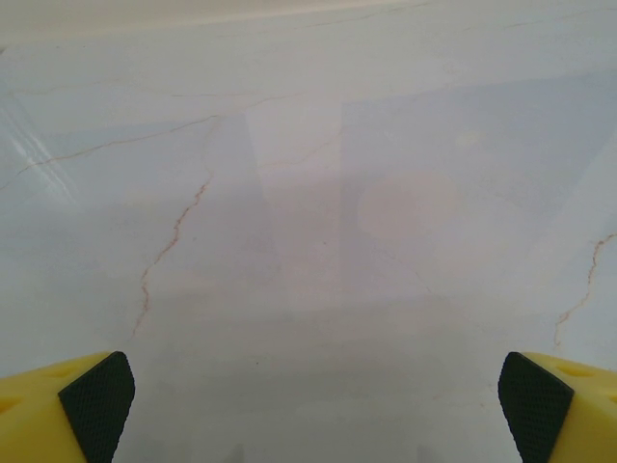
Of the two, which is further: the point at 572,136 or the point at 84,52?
the point at 84,52

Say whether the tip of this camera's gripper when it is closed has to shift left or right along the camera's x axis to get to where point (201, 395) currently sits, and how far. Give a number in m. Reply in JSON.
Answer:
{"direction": "left", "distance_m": 0.044}

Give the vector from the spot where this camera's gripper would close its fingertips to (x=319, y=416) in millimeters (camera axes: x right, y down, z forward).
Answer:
(2, 34, 47)

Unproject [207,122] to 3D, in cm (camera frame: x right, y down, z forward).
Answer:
(-7.0, -7.4, 26.0)

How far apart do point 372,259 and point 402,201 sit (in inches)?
1.64

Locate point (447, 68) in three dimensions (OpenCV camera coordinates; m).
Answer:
(0.104, -0.122, 0.282)

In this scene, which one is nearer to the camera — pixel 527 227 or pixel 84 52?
pixel 527 227

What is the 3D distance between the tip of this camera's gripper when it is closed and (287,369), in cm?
6.4

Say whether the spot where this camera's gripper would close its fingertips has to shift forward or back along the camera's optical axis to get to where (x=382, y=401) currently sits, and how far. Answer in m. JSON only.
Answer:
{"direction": "forward", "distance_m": 0.049}

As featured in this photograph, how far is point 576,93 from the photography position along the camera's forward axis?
0.252m

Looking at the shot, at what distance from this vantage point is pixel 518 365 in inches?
3.40

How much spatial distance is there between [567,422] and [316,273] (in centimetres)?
11.9

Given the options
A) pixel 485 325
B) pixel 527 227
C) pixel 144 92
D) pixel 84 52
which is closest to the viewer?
pixel 485 325

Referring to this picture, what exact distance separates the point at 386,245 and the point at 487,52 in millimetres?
206

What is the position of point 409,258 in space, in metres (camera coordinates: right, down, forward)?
(0.048, 0.013, 0.181)

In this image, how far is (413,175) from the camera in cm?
21.5

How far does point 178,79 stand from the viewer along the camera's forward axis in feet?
0.987

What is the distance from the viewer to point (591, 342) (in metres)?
0.151

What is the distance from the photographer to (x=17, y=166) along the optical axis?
9.75 inches

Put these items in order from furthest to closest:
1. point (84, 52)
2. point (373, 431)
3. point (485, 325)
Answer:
point (84, 52) > point (485, 325) > point (373, 431)

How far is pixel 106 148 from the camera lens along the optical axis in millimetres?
250

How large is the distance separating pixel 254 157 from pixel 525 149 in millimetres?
163

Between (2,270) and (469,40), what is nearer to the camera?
(2,270)

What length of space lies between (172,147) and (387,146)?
0.138 metres

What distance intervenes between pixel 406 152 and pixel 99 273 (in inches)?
7.11

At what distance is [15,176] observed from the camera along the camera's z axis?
0.792 ft

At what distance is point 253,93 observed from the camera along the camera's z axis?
279mm
